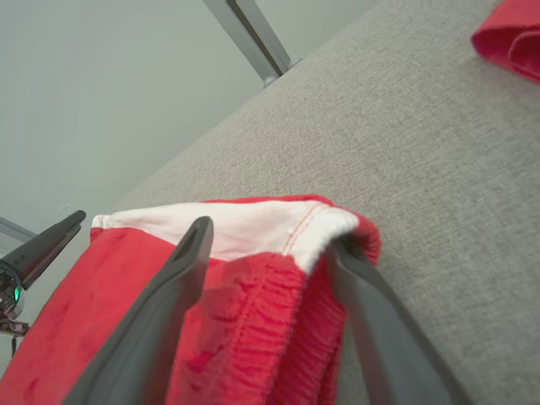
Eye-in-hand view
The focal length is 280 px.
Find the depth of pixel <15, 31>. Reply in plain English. 52.6 cm or so.
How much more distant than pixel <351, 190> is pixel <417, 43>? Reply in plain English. Pixel <417, 43> sits 3.9 cm further back.
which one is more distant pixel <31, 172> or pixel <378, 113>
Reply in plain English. Pixel <31, 172> is the farther one.
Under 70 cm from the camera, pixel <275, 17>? Yep.
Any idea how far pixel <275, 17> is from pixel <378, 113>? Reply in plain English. My estimate is 52.3 cm.
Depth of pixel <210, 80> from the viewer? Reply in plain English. I'd say 64.5 cm.
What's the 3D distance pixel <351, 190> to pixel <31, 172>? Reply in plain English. I get 97.2 cm.
